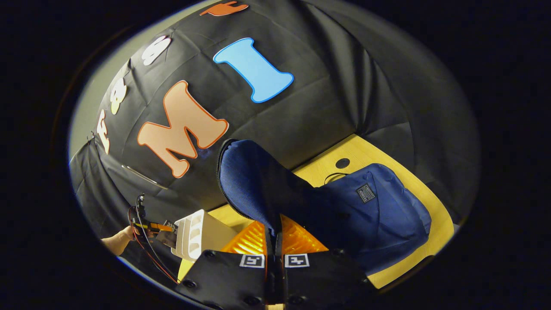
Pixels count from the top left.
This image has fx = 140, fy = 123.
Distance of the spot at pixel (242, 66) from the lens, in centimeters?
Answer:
34.9 cm
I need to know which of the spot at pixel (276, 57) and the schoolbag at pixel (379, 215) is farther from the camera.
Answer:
The spot at pixel (276, 57)
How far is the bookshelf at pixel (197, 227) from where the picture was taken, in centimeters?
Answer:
36.6 cm
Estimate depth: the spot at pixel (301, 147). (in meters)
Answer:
0.522 m
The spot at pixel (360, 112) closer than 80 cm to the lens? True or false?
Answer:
True
